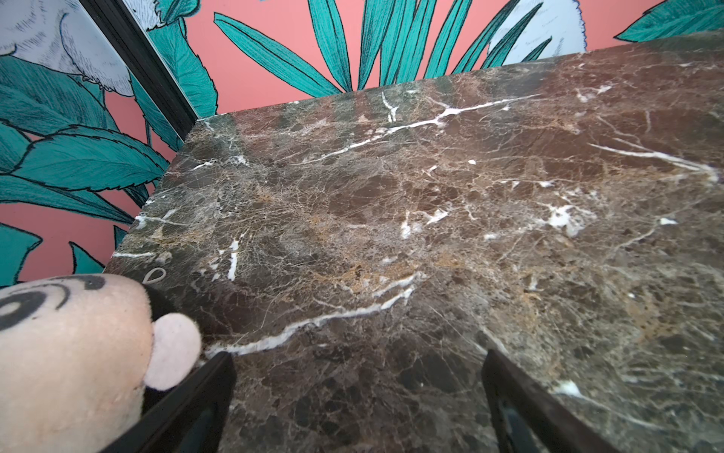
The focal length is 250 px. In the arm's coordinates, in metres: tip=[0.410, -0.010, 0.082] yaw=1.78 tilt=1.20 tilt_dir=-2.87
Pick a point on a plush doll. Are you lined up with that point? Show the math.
Plush doll: at (71, 353)
Where the gripper would land if lowered straight down: (371, 398)
Gap right in the image ≈ -0.118 m
Gap up in the image ≈ 0.009 m
Image right, in the arm's axes = (cos(yaw), sin(yaw)) = (cos(1.78), sin(1.78)) = (-0.208, 0.978)
Image up, in the arm's axes = (-sin(yaw), cos(yaw)) = (-0.978, -0.208)
Move = gap right · image right + gap up · image up = -0.118 · (-0.208, 0.978) + 0.009 · (-0.978, -0.208) = (0.016, -0.117) m
Target = tip + move = (0.410, -0.010) + (0.016, -0.117) = (0.426, -0.127) m
Distance to move = √(0.016² + (-0.117)²) = 0.118 m
Lined up (within 0.02 m)? 0.118 ≥ 0.02, so no
